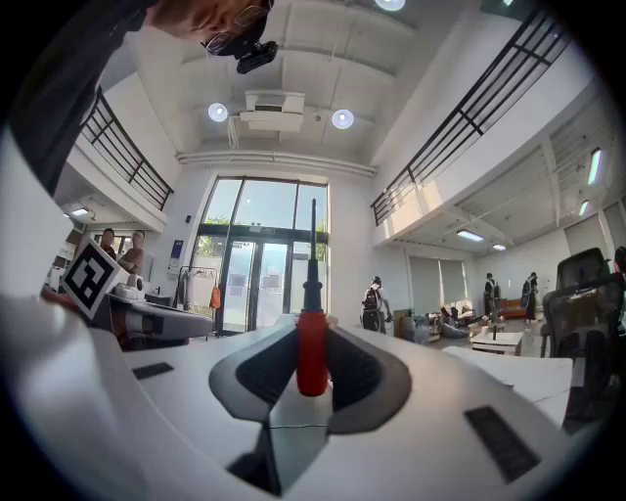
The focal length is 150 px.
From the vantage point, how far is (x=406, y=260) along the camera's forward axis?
13.071 feet

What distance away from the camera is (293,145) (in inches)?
169.53

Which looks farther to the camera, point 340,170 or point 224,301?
point 340,170

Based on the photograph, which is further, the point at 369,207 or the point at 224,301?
the point at 369,207

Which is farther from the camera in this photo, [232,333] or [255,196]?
[255,196]

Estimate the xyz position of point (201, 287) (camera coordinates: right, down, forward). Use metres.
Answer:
(-2.841, 0.901, 3.071)

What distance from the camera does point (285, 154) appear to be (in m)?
3.925

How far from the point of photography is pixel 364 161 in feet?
14.230

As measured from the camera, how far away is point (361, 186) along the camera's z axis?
14.508 feet

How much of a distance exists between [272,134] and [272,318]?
5.524 meters

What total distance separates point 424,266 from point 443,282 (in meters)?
1.184

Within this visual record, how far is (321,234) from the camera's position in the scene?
12.748 feet

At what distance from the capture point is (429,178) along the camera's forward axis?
7.086 feet

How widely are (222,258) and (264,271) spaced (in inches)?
45.77

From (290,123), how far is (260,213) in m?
2.710

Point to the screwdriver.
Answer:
[313,353]

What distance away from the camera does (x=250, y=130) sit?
377.4 cm

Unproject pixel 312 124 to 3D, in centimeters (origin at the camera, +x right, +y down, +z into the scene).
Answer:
(-10.2, -395.2, 374.5)
